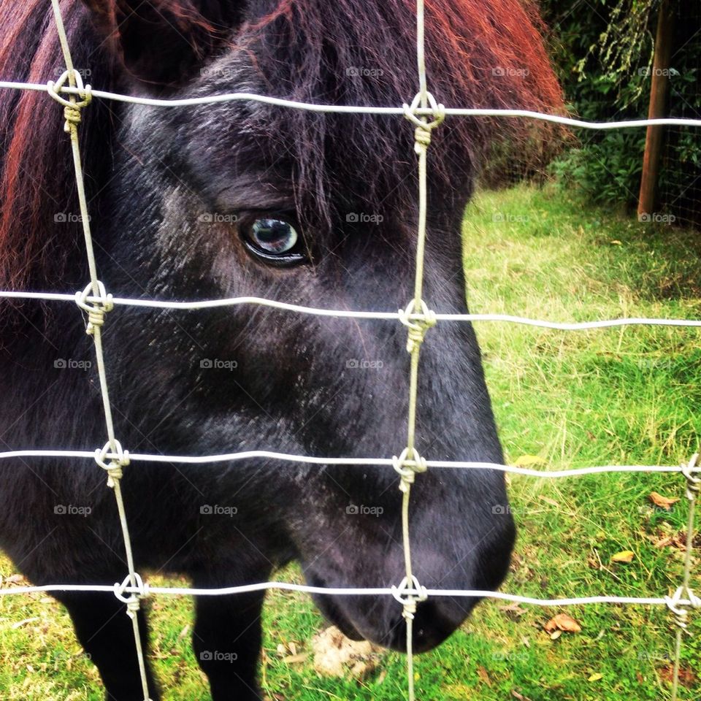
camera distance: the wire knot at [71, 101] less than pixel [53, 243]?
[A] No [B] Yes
B
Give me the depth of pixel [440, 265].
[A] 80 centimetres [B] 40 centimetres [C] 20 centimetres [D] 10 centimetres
A
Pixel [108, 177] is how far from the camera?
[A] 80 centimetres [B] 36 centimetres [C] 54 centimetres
A
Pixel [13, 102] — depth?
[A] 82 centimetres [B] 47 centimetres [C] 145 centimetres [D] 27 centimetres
A
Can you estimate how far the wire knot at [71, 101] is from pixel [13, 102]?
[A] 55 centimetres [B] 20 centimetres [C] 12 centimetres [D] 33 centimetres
B
